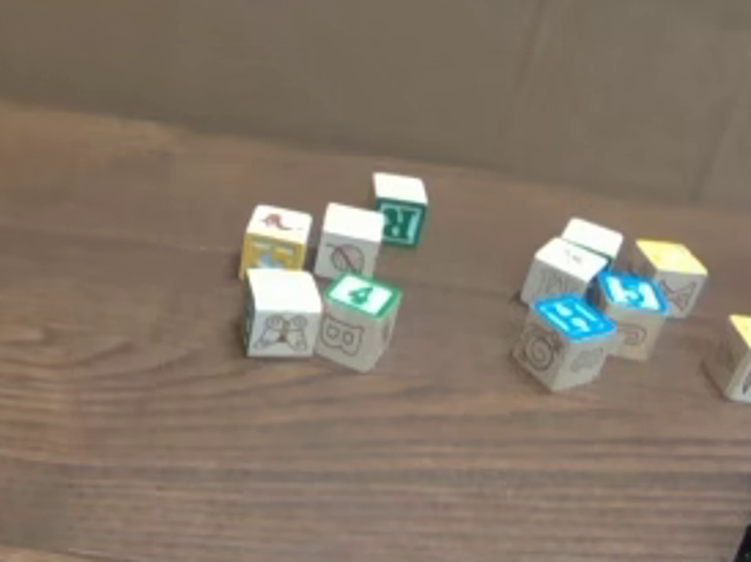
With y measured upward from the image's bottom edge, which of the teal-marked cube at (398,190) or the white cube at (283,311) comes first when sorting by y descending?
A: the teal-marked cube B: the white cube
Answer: A: the teal-marked cube
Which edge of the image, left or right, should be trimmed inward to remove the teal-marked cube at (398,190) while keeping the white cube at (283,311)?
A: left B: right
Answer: B: right
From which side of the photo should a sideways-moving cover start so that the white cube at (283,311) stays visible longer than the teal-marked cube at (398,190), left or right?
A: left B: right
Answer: B: right
